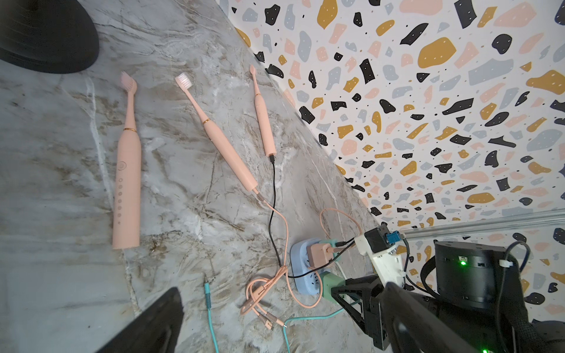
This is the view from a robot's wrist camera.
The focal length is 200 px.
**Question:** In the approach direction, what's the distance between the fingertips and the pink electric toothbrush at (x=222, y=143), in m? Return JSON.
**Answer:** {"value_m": 0.274}

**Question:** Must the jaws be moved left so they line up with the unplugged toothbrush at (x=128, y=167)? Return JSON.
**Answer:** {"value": true}

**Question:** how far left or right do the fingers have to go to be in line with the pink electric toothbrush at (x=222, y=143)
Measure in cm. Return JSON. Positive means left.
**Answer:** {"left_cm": 9.8}

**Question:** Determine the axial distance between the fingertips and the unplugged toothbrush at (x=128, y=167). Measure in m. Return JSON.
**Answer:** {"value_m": 0.154}

